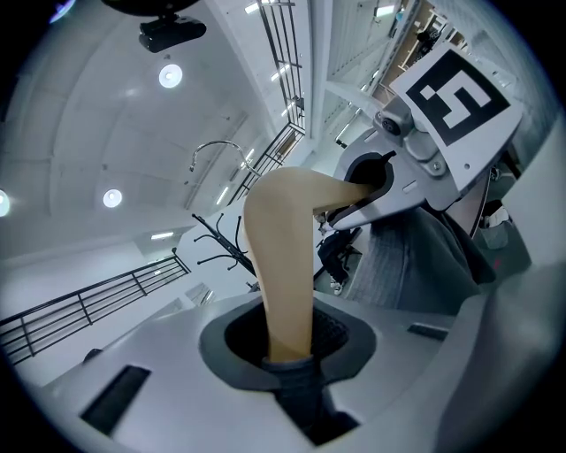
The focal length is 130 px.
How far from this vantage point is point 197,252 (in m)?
3.384

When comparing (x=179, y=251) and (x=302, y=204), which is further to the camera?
(x=179, y=251)

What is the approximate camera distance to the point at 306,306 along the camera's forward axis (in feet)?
0.242

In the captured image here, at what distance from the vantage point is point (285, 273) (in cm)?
8.0

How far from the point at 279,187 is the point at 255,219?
0.107ft

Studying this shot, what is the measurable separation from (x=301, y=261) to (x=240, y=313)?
0.048 metres

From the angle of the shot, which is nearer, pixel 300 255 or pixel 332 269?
pixel 300 255

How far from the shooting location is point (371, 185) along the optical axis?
0.131m

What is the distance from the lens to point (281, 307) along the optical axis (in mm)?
73

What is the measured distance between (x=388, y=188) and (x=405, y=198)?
0.017m

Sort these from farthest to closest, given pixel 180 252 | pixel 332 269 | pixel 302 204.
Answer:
pixel 180 252
pixel 332 269
pixel 302 204

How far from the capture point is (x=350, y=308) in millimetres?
66

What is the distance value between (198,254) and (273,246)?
414.6 cm

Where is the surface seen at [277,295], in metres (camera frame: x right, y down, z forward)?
(-0.004, 0.041, 0.075)

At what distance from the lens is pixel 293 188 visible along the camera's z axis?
0.103 metres

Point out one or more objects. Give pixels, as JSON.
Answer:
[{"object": "wooden hanger", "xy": [281, 257]}]

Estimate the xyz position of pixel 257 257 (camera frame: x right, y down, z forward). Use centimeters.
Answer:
(-1.6, 2.0, 8.0)

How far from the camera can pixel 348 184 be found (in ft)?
0.395
